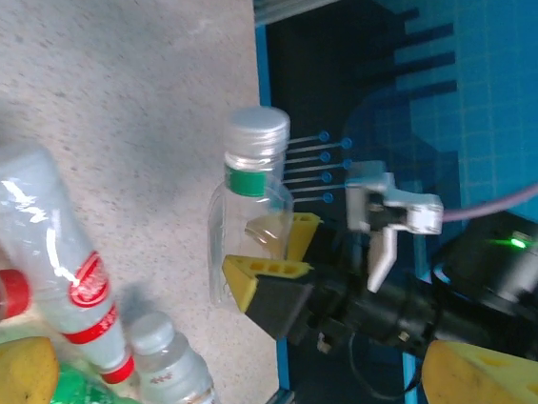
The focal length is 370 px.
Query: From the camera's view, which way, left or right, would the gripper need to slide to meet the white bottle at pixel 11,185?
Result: left
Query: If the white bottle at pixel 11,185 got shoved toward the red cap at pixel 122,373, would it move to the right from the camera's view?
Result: yes
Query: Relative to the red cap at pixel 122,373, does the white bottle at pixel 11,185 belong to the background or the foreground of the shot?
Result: the foreground
